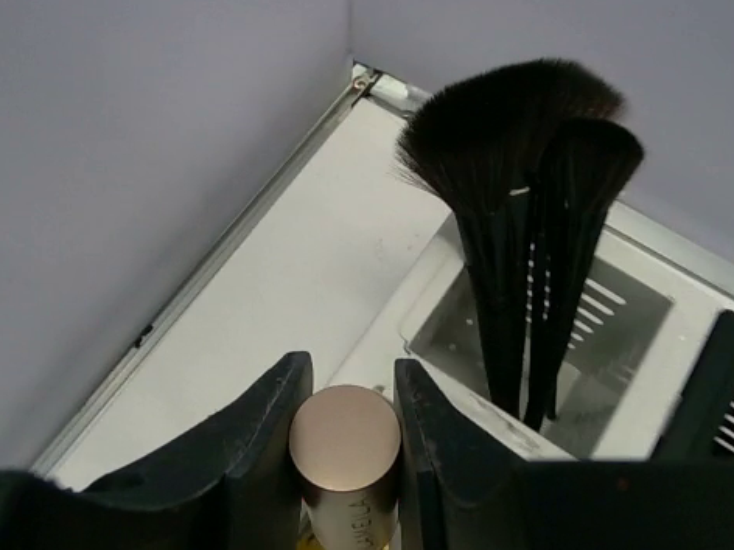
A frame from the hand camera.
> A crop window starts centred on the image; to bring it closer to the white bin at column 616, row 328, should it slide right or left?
right
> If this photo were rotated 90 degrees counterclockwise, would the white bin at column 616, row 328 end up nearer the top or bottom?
top
